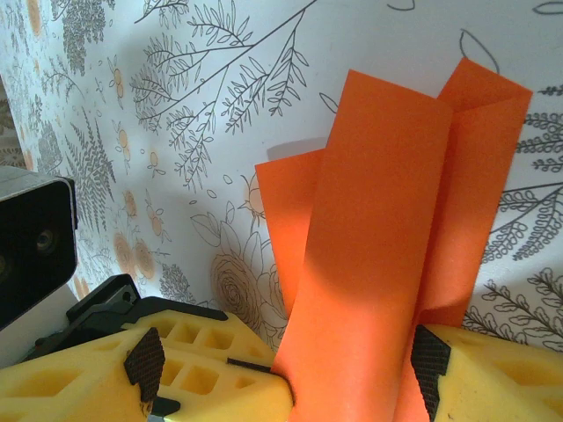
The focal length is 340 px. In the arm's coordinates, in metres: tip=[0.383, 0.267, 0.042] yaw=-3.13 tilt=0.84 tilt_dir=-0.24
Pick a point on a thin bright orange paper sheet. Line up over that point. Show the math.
Thin bright orange paper sheet: pixel (335, 327)
Going straight down, the gripper lands at: (313, 326)
Gap right in the image ≈ 0.007 m
Gap up in the image ≈ 0.002 m
Image right, in the arm's axes = (cos(yaw), sin(yaw)) = (cos(-3.13), sin(-3.13)) = (-1.000, -0.012)
Image up, in the arm's axes = (-sin(yaw), cos(yaw)) = (0.012, -1.000)
Move = gap right * image right + gap up * image up = 0.007 * (-1.000, -0.012) + 0.002 * (0.012, -1.000) = (-0.007, -0.002) m
New position = tip + move = (0.383, 0.267) + (-0.007, -0.002) = (0.376, 0.265) m
Length of the move = sqrt((-0.007)^2 + (-0.002)^2) = 0.007 m
Lined up before moving (within 0.02 m)? 0.007 < 0.02, so yes
